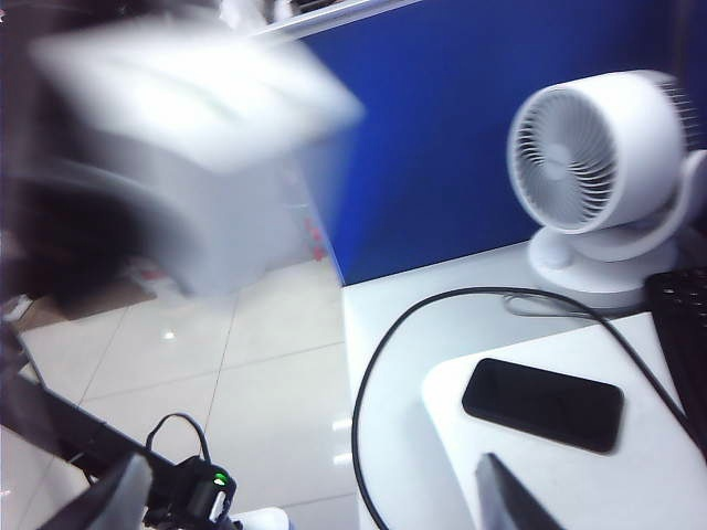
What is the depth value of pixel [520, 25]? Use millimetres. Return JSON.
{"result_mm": 641}
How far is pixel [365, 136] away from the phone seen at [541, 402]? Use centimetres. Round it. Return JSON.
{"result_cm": 41}
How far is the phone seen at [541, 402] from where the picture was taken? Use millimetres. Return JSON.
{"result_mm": 571}
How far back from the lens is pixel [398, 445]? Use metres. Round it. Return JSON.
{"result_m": 0.61}
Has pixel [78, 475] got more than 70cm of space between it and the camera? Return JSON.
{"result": false}
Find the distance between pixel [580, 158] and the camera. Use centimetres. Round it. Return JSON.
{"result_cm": 57}
